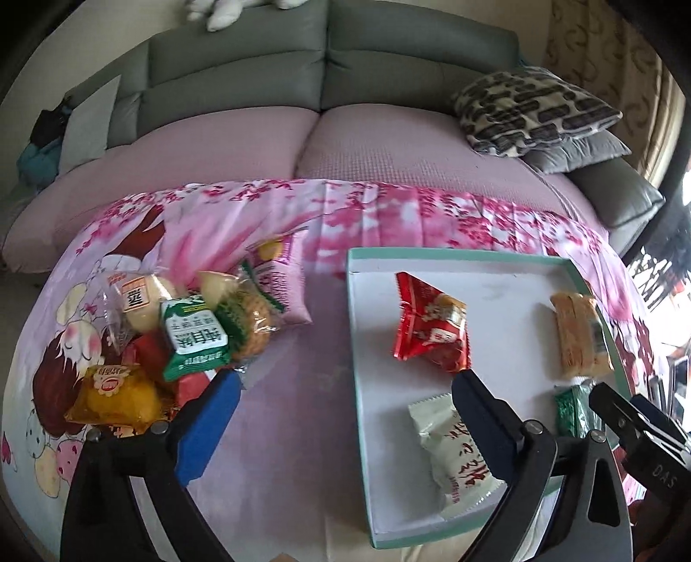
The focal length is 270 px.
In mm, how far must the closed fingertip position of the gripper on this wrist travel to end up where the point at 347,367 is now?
69

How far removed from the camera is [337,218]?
29.8 cm

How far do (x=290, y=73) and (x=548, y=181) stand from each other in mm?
832

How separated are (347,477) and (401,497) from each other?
4.0 centimetres

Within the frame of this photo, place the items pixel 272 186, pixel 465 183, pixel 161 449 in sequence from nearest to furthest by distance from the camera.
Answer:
pixel 161 449 < pixel 272 186 < pixel 465 183

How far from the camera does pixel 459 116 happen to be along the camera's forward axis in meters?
0.505

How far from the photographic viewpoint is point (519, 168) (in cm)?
42.8

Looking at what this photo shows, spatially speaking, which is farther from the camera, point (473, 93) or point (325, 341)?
point (473, 93)

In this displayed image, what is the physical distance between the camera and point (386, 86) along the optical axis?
65.1cm

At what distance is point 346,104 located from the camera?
71.0 centimetres

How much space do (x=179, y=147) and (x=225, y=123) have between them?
16.0 centimetres

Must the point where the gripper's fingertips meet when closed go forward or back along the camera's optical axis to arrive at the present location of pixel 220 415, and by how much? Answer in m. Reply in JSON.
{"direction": "back", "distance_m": 0.045}

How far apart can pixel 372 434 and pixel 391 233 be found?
20.5cm

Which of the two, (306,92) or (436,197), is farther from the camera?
(306,92)

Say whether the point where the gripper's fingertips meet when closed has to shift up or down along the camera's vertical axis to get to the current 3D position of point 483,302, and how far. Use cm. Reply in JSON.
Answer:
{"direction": "up", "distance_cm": 3.0}

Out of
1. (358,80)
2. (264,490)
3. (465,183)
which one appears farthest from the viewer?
(358,80)

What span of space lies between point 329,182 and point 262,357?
26.6cm

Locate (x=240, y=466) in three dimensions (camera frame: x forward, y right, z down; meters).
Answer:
(0.148, -0.073, 0.118)

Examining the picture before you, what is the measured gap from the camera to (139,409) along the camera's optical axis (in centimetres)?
13.7

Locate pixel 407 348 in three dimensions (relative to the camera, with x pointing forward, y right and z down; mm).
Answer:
(159, 39, 32)

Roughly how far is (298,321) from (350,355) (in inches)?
1.88

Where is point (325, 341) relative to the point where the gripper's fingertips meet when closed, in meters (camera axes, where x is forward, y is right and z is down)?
(0.078, -0.015, 0.000)

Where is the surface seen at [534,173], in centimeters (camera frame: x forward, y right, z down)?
(42.7, 42.1, -27.5)

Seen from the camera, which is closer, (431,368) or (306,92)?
(431,368)

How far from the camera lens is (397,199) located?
32.2cm

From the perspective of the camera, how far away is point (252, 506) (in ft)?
0.428

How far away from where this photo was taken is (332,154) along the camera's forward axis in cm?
42.6
